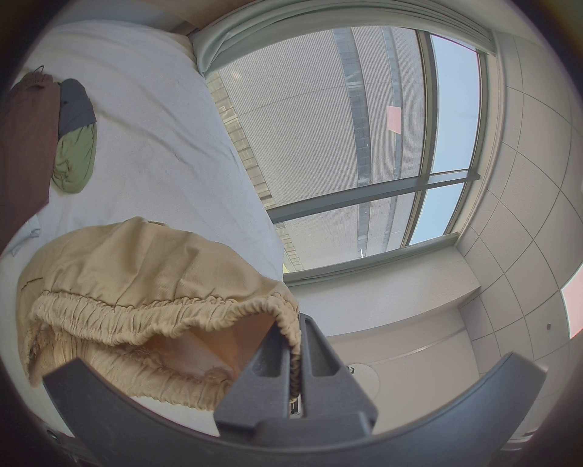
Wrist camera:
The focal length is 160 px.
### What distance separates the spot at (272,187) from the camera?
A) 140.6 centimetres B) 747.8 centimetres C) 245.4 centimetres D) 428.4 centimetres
A)

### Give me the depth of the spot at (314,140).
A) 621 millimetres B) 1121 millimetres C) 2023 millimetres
B)

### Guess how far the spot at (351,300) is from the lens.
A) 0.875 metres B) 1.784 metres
B)

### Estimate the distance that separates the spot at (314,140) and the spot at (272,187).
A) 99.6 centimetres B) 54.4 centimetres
B)

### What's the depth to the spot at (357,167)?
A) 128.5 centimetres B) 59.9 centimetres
A)

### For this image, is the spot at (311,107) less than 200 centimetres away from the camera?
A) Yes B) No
A)

